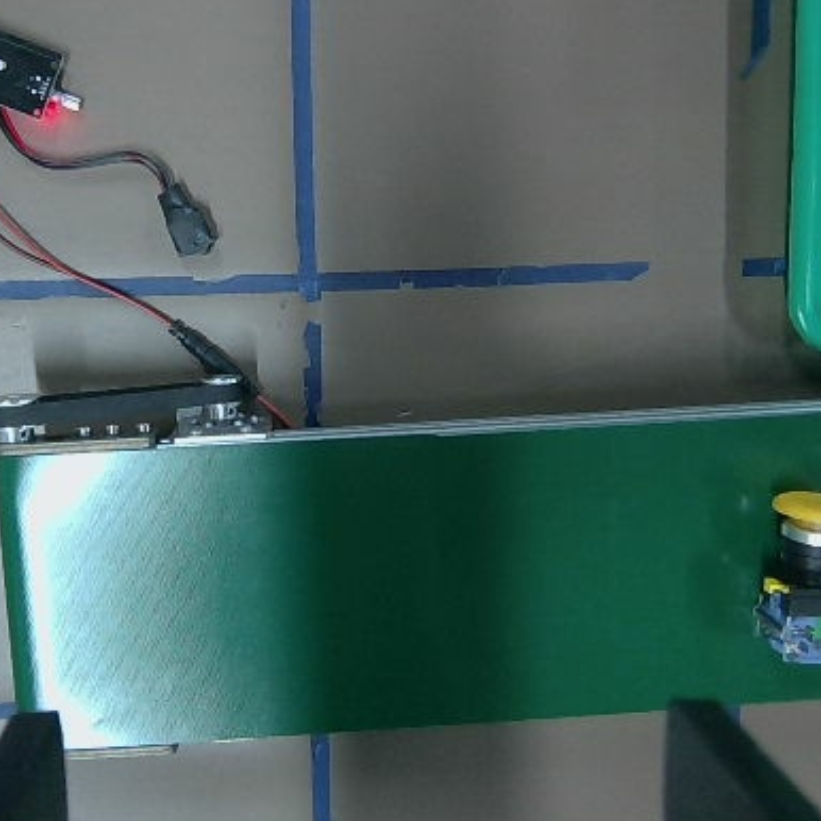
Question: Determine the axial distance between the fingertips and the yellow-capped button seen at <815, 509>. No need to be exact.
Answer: 31 cm.

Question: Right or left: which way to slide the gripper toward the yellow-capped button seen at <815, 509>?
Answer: Right.

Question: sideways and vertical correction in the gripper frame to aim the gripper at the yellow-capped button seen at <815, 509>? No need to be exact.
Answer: 24 cm right, then 4 cm down.

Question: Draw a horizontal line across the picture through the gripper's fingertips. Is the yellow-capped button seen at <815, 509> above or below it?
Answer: Above.

